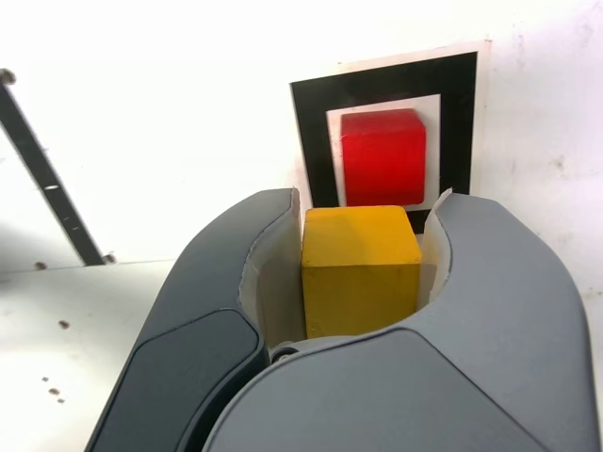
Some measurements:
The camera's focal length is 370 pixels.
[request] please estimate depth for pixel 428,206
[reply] 230 mm
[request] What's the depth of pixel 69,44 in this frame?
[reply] 205 mm
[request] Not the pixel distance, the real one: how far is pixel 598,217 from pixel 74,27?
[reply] 324 mm
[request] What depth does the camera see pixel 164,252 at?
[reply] 275 mm
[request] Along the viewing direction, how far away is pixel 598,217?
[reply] 222 mm
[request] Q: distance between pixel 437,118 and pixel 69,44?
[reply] 210 mm
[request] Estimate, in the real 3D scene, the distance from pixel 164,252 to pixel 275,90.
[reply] 147 mm
